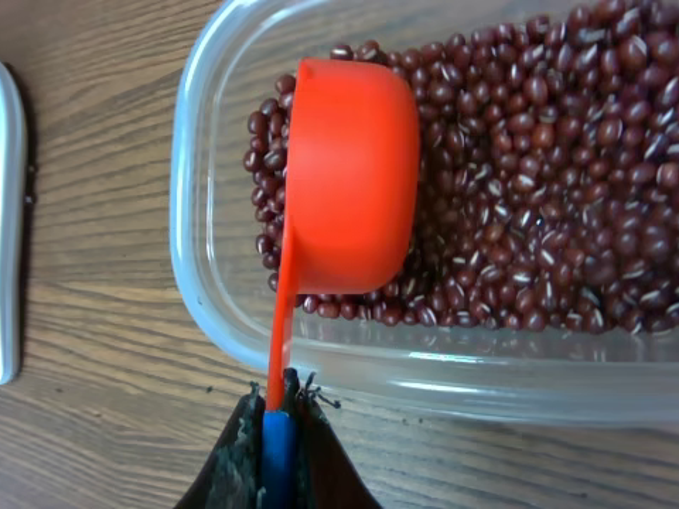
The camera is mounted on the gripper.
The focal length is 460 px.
Calculate the end-effector-frame translation, excluding approach, that aligns the gripper with the red-orange scoop at [354, 125]. Measure in mm. Reply in plain English.
Answer: 13 mm to the right and 55 mm up, then it's aligned.
